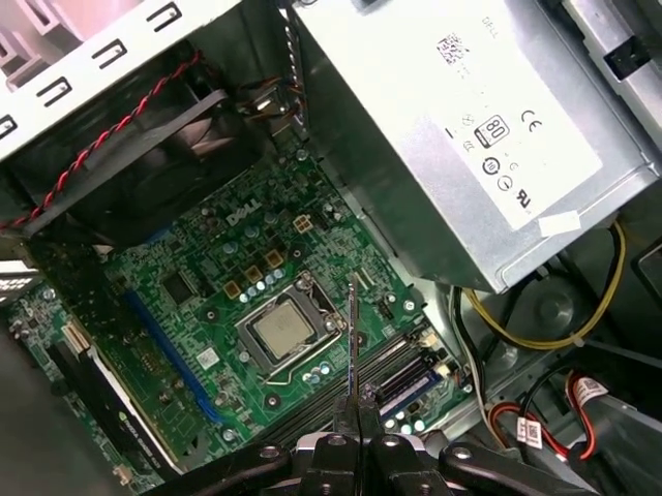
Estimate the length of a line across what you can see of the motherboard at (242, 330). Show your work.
Physical size ≈ 24.7 cm
Edge pixels: (71, 402), (391, 268)
Size in pixels = sqrt((391 - 71)^2 + (402 - 268)^2) = 347 px
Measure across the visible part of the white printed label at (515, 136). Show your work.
Physical size ≈ 8.1 cm
Edge pixels: (442, 19), (556, 201)
Size in pixels = sqrt((556 - 442)^2 + (201 - 19)^2) = 215 px
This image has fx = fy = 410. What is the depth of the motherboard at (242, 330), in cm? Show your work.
Distance from the camera = focal length * physical size / size in pixels = 410 * 24.7 / 347 = 29.2 cm
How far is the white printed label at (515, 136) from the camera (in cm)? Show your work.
Distance from the camera = focal length * physical size / size in pixels = 410 * 8.1 / 215 = 15.4 cm
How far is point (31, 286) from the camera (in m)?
0.284
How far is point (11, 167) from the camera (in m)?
0.148
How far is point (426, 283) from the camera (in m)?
0.306
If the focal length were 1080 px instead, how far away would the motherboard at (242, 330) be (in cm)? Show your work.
Distance from the camera = focal length * physical size / size in pixels = 1080 * 24.7 / 347 = 76.9 cm
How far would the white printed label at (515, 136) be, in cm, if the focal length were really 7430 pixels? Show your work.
Distance from the camera = focal length * physical size / size in pixels = 7430 * 8.1 / 215 = 279.9 cm
